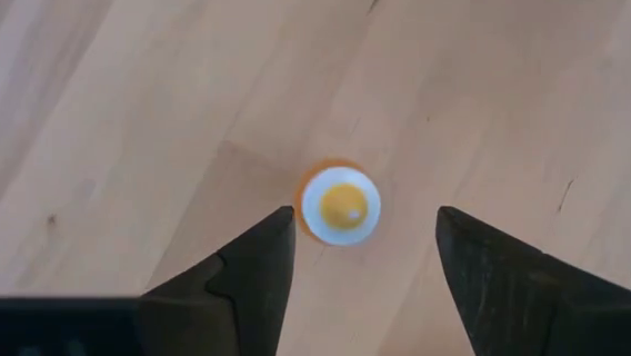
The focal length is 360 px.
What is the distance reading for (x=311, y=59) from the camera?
0.710ft

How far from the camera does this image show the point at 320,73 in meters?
0.22

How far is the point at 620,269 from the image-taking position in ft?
0.75

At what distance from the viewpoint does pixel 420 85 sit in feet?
0.72

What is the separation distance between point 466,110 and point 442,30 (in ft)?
0.17

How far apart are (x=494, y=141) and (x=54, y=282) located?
0.27 m

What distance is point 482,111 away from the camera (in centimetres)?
22.2

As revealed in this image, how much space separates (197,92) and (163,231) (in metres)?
0.08

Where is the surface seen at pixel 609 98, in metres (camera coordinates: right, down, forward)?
(0.193, -0.052, 0.226)

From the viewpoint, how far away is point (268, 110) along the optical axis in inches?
8.48

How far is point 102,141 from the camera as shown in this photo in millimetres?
209

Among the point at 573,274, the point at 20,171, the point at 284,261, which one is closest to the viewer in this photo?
the point at 573,274

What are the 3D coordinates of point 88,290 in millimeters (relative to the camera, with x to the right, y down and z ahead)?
(-128, 64, 207)

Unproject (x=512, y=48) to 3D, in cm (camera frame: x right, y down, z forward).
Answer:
(12.6, -8.3, 22.2)

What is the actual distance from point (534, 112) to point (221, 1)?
20.7 cm

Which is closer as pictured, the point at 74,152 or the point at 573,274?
the point at 573,274

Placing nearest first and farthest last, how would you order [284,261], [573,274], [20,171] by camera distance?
[573,274]
[284,261]
[20,171]

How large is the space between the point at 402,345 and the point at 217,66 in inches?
8.01

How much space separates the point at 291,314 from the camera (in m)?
0.22

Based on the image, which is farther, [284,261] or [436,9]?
[436,9]

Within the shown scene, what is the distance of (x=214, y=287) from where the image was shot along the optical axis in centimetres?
6.2

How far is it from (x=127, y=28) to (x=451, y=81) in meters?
0.20
